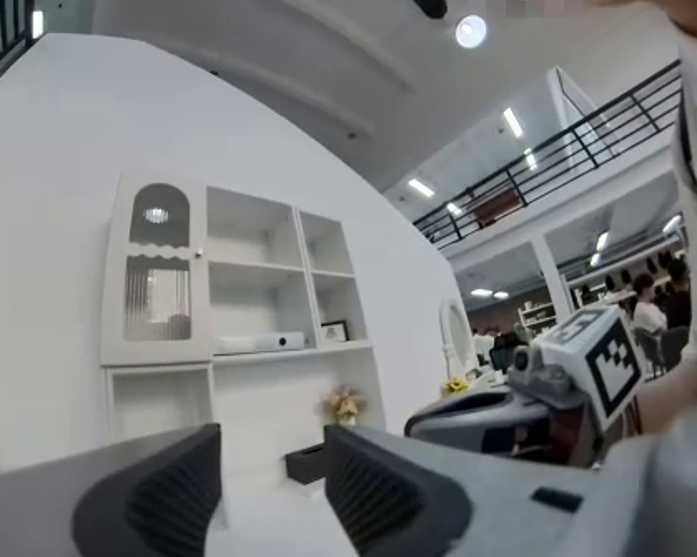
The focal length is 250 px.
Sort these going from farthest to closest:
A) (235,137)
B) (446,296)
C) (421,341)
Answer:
(446,296), (421,341), (235,137)

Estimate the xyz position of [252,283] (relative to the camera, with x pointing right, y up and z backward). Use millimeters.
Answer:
(-389, -17, -967)

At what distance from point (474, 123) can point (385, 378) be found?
5.88 metres

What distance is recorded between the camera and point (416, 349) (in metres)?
1.78

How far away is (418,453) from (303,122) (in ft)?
19.68

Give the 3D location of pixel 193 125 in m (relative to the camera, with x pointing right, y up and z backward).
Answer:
(-0.855, 0.949, -1.193)

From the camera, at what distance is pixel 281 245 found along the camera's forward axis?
1.11 metres

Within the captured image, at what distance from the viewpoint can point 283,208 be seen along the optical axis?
1.09 meters

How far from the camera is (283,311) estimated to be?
1.05 meters

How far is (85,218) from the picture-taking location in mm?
616

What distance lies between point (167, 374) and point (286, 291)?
58.3cm

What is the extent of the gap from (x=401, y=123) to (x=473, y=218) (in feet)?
8.79

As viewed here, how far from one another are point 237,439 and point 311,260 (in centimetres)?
93.6

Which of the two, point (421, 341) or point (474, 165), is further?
point (474, 165)

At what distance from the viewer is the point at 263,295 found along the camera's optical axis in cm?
108.1

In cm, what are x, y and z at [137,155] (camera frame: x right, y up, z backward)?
(-95.3, 62.9, -86.5)

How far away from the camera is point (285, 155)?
1.66 meters

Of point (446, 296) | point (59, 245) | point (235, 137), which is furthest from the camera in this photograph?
point (446, 296)

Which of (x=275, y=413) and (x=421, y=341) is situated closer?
(x=275, y=413)

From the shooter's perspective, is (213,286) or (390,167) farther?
(390,167)

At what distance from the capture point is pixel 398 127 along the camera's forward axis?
18.533ft

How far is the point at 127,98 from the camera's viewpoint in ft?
3.05

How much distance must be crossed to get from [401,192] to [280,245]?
6179 millimetres
